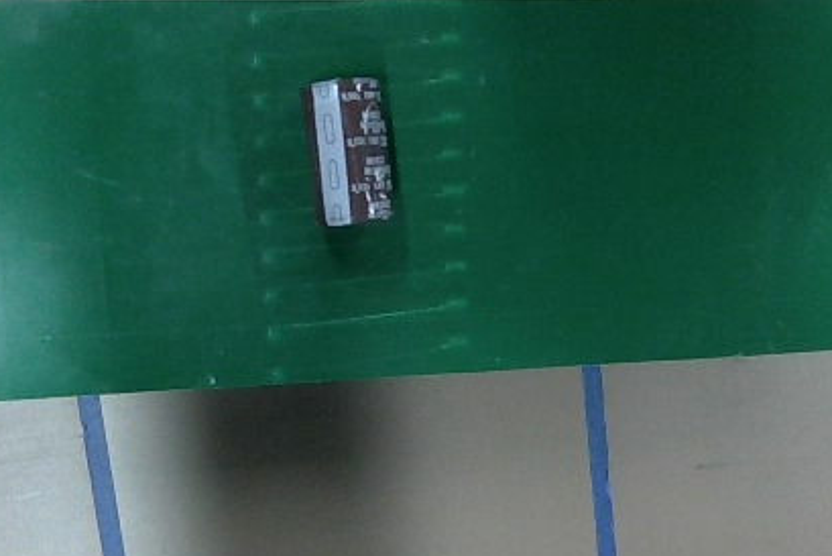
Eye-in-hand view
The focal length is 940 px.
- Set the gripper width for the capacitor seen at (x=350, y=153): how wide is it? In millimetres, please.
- about 29mm
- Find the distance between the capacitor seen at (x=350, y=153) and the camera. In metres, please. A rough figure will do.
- about 0.36m
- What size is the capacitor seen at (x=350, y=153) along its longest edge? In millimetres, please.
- about 55mm
